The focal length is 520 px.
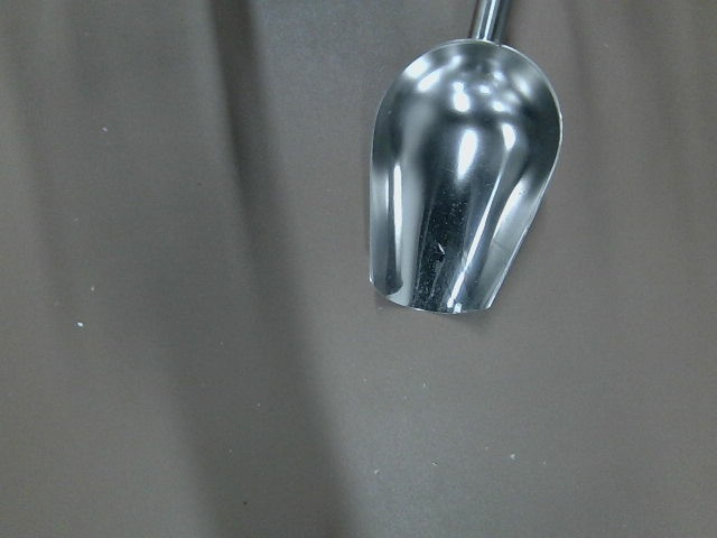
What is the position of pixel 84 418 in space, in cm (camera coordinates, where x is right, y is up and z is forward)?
(-16.8, -9.3, 31.6)

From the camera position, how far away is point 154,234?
310mm

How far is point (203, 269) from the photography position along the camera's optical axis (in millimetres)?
310

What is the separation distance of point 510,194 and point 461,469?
16.6 cm

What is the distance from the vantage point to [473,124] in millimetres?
275

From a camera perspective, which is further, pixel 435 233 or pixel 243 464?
pixel 243 464

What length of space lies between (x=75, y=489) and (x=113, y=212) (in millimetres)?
172

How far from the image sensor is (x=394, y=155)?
0.275 metres

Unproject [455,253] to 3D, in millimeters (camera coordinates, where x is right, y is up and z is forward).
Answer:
(53, 7, 286)

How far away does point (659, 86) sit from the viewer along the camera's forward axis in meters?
0.296

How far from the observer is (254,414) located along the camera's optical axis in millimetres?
314

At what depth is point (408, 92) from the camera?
27.1 centimetres

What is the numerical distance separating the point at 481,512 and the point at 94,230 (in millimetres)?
289

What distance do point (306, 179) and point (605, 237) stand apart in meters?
0.178

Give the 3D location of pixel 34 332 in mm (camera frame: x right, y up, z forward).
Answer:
(-198, -40, 315)

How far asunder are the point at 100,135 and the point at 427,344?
231 millimetres

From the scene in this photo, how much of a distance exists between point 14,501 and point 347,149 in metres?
0.299

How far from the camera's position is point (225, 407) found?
314 millimetres

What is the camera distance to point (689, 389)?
1.002 feet

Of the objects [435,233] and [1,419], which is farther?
[1,419]

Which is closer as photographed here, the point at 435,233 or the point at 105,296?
the point at 435,233
